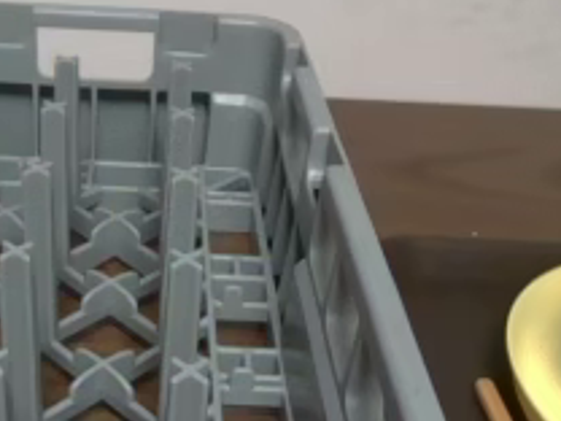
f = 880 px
Compute the depth of the surface at (330, 414) in camera coordinates. Give it in millimetres.
=> Around 272 mm.
What depth does the camera see the surface at (292, 195) at (millimetres)?
=> Around 377 mm.
How far away does the surface at (252, 155) sit from the point where this was shot (millimetres)?
=> Around 473 mm.
The surface at (254, 346) vs the surface at (138, 182): is the first one nearer the camera? Reply YES or NO.
=> YES.
How far away from the viewer does the surface at (111, 263) sit (millimetres)?
=> Around 415 mm.
Where along the depth axis is the surface at (408, 381), counting from the camera (millimetres)?
=> Around 224 mm.
